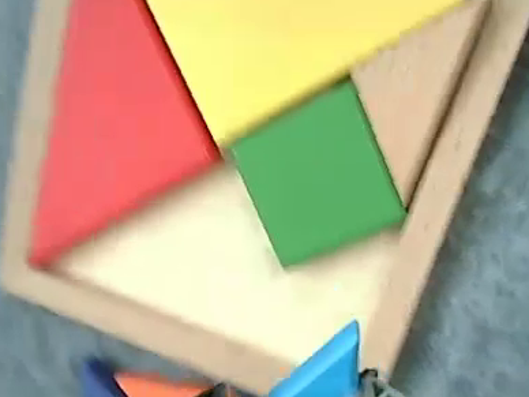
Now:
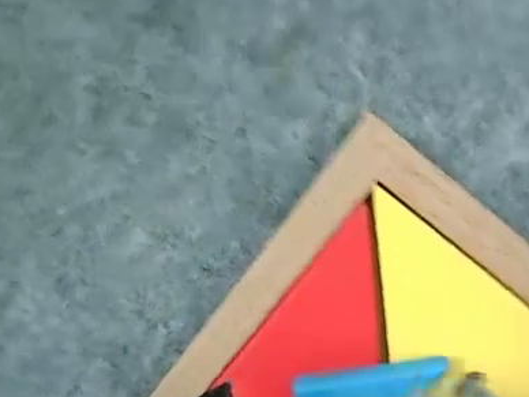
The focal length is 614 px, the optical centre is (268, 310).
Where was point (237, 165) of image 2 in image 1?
out of view
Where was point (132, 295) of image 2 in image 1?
[16, 76]
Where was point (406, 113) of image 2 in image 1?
out of view
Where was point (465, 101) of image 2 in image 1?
out of view
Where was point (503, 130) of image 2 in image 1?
out of view
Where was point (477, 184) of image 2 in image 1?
out of view
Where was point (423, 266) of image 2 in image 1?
out of view
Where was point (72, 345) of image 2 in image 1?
out of view
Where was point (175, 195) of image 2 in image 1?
out of view
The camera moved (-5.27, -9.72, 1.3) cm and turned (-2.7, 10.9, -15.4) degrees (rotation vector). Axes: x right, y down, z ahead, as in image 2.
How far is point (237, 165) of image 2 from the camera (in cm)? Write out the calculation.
In image 1: out of view, so can't triangulate
Depth ≈ 14.3 cm
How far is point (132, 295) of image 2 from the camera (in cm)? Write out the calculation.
In image 1: (16, 76)
Lens distortion: small
Corrected for the turn = (16, 76) rotated by (2.7, -10.9, 15.4) degrees = (-53, -64)
Parallax in y = -64 − 295 = -359 px
Pixels from centre = -64 − 310 = -374 px
Depth = (focal length × move down − pixels from centre × move ahead) / parallax = (614 × (-9.72) − (-374) × 1.3) / (-359) = (-5968.08 − (-486.2)) / (-359) = -5481.88 / (-359) = 15.3 cm
